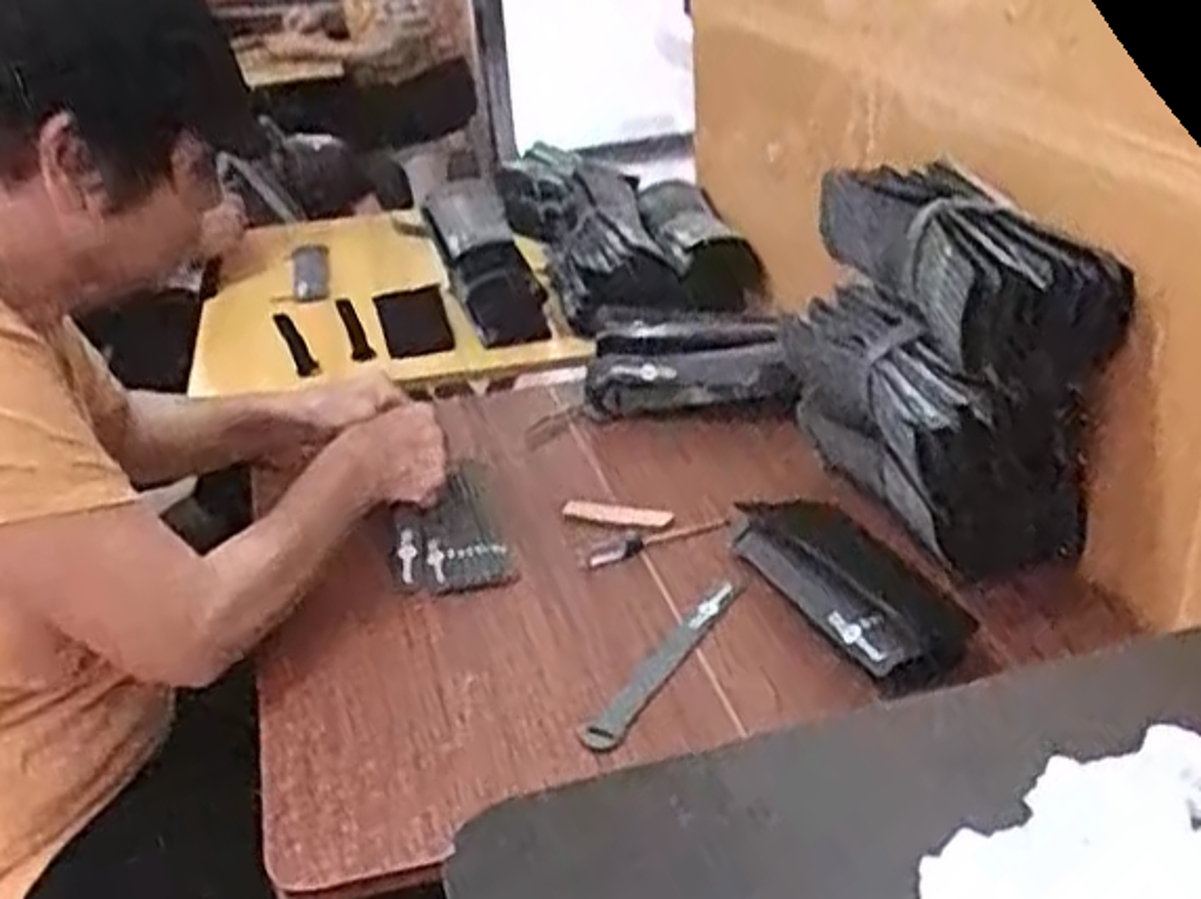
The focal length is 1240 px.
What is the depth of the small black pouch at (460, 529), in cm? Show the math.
Edges: (454, 464), (502, 585)
True size ≈ 9.8 cm
Size in pixels = √((502 - 454)² + (585 - 464)²) = 130 px
Depth = focal length × true size / size in pixels = 1240 × 9.8 / 130 = 93.5 cm
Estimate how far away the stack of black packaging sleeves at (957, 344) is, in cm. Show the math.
Edges: (952, 165), (952, 571)
True size ≈ 28.7 cm
Size in pixels = 571 - 165 = 406 px
Depth = focal length × true size / size in pixels = 1240 × 28.7 / 406 = 87.7 cm
